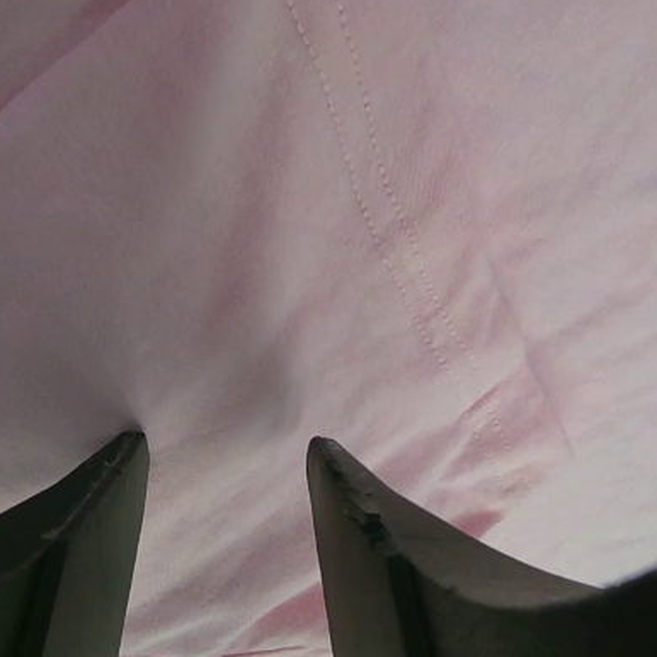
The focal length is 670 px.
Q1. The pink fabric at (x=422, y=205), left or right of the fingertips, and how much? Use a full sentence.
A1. The off-center distance of the pink fabric at (x=422, y=205) from the gripper centerline is 43 millimeters right.

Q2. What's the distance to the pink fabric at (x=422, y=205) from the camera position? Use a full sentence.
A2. As far as I can tell, the pink fabric at (x=422, y=205) is 144 millimeters from the camera.

